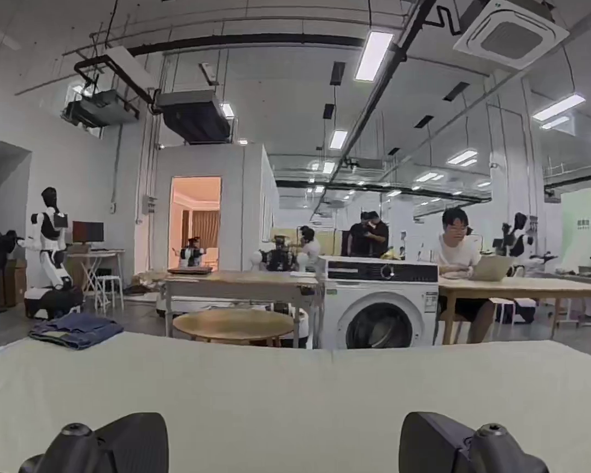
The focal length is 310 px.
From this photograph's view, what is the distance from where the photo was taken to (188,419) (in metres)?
0.469

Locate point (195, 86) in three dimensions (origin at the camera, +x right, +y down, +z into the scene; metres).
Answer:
(-2.444, -3.841, 7.082)

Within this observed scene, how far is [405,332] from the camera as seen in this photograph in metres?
1.475

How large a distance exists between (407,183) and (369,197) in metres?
1.307

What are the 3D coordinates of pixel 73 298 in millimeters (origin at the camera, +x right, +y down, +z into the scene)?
(-2545, 650, 2922)

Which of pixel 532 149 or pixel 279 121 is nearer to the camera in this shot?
pixel 532 149

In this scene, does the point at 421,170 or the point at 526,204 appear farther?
the point at 421,170

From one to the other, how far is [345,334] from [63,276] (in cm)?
329.9

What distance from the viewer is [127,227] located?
551.8cm

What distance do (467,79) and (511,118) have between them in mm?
1476

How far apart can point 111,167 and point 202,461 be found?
652.7 centimetres

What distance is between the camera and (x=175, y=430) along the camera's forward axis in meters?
0.427

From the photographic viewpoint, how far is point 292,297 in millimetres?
1600

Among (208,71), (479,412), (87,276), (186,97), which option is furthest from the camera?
(208,71)

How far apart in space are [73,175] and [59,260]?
7.866ft

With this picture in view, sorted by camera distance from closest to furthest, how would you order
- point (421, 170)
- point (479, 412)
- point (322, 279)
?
point (479, 412), point (322, 279), point (421, 170)

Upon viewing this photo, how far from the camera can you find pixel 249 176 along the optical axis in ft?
21.211

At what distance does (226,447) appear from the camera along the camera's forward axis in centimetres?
40.0

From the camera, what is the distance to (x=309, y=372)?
764 millimetres

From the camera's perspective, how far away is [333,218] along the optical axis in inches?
329.21

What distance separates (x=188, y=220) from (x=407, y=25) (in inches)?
224.28

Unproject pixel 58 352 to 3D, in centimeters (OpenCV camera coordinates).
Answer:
(-66.4, 30.7, 65.8)
